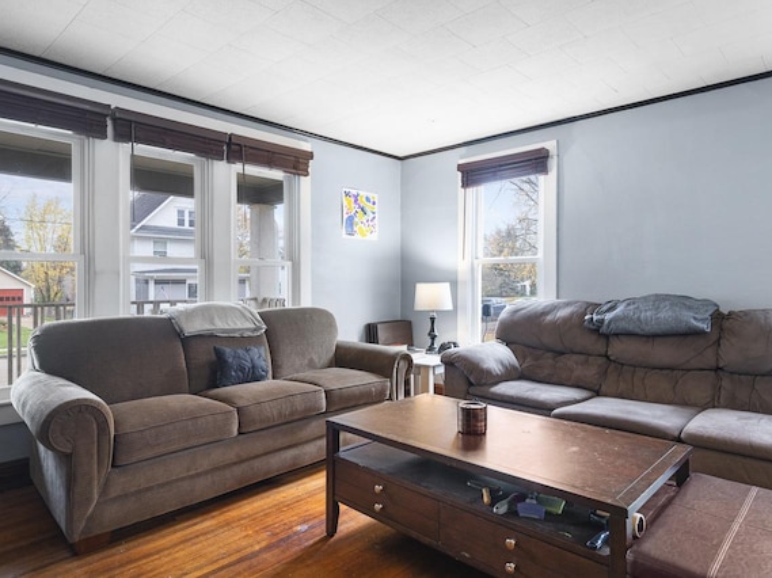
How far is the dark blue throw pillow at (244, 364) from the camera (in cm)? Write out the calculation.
Endpoints: (215, 366), (268, 366)
Physical span ≈ 32.4 cm
Span in pixels = 268 - 215 = 53 px
Focal length ≈ 500 px
Depth = focal length × physical span / span in pixels = 500 × 32.4 / 53 = 305.7 cm
